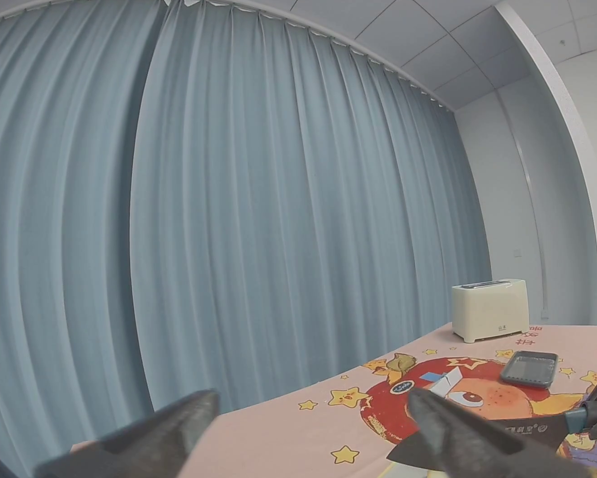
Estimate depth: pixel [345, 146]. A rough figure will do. Approximately 1.4 meters.
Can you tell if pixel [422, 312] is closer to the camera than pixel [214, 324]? Nope.
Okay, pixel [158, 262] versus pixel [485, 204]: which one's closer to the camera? Pixel [158, 262].
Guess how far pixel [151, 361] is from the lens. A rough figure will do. Approximately 0.7 meters.
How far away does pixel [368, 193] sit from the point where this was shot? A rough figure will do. Approximately 1.4 meters.
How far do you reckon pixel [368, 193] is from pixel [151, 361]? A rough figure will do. Approximately 1.3 meters.
